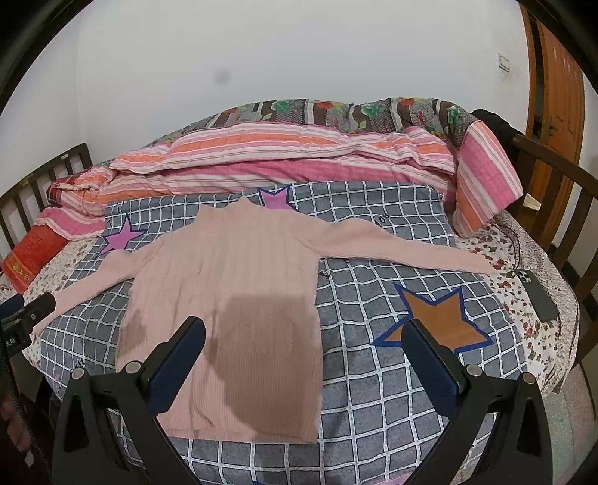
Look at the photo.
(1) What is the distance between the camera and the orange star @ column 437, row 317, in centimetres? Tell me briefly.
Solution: The orange star @ column 437, row 317 has a depth from the camera of 29.0 cm.
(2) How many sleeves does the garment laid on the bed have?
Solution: It has two sleeves.
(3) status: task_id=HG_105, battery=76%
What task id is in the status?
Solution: The task id is HG_105.
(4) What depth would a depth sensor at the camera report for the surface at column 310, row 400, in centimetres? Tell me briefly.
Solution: From the lens, the surface at column 310, row 400 is about 22.6 cm away.
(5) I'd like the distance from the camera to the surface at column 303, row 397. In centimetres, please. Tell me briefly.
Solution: From the viewpoint of this photo, the surface at column 303, row 397 is 22.8 cm away.
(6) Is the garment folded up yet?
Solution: No, it's still spread out flat with the sleeves extended.
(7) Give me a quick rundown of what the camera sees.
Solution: A pink ribbed long-sleeved top is spread out on a bed over a grey checked cover with star shapes. Striped and patterned bedding is bunched up behind it, against a white wall. Dark gripper parts show at the bottom, and there's a brown door at the upper right.
